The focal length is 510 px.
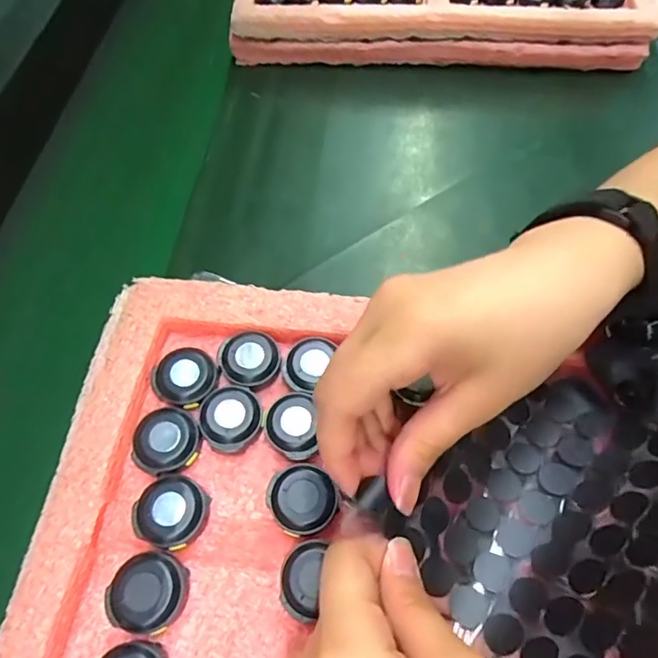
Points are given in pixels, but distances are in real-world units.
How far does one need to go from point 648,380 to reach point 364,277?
216 mm

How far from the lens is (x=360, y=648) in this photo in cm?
14.1

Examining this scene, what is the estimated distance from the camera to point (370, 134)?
0.46 metres

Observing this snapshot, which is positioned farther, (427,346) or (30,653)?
(30,653)

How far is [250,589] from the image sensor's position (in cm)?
21.5

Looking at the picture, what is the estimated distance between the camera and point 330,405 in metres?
0.17

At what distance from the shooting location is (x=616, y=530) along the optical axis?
0.611ft

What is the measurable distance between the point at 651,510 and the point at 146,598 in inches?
7.54

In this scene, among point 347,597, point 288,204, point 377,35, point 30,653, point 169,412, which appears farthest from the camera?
point 377,35

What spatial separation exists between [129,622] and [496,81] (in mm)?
497

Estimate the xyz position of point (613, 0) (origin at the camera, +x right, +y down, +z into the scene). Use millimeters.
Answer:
(251, -291, 455)

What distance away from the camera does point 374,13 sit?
45.4 centimetres

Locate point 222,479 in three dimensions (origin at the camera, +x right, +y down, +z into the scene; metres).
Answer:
(-0.049, 0.069, 0.237)

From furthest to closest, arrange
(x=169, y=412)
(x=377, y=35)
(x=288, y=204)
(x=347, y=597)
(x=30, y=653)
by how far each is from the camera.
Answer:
(x=377, y=35) > (x=288, y=204) > (x=169, y=412) > (x=30, y=653) > (x=347, y=597)

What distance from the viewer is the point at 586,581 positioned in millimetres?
177

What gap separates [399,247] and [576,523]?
9.33 inches

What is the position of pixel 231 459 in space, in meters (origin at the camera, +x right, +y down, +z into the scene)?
(-0.046, 0.061, 0.241)

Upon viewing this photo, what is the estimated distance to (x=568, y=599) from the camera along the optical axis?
0.18 m

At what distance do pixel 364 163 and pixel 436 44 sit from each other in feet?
0.44

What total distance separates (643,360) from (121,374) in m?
0.23

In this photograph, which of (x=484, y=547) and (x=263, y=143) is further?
(x=263, y=143)

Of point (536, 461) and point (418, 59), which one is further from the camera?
point (418, 59)

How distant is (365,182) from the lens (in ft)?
1.42
